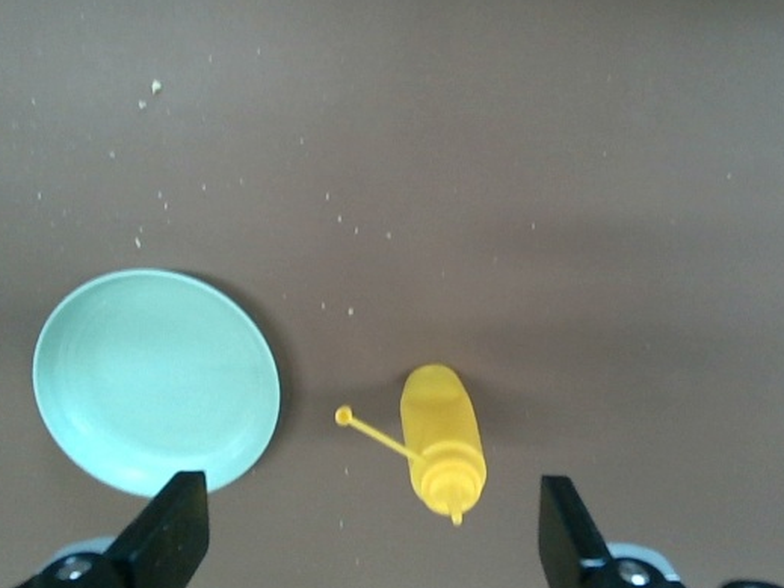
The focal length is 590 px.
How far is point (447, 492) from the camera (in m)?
0.346
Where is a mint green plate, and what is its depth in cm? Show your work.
Pixel: (157, 381)
Edges: (34, 393), (275, 369)
Size in pixels = √((275 - 34)² + (393 - 369)²) = 242 px
Actual size ≈ 19.7 cm
Depth = focal length · actual size / size in pixels = 590 · 19.7 / 242 = 48.0 cm
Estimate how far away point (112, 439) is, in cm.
50.1
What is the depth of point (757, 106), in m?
0.454
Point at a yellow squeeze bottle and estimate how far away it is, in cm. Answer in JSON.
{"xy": [441, 439], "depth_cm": 36.7}
